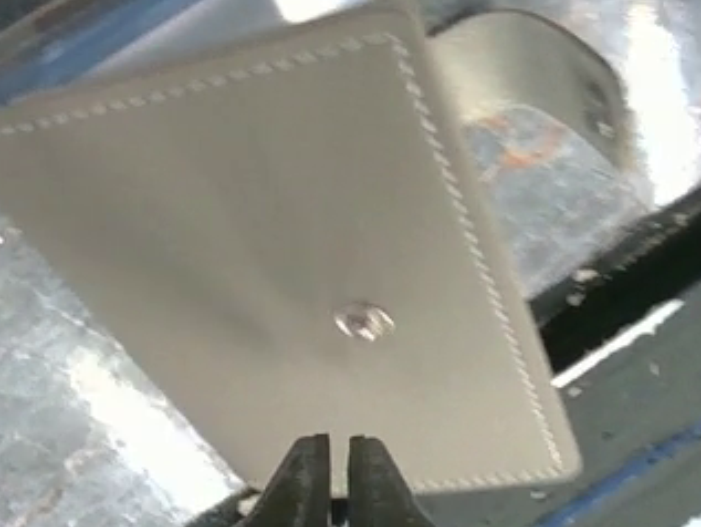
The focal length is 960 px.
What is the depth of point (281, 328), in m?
0.158
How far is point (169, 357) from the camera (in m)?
0.171
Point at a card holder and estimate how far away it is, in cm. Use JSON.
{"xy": [242, 191], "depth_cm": 13.5}
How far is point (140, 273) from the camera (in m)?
0.154
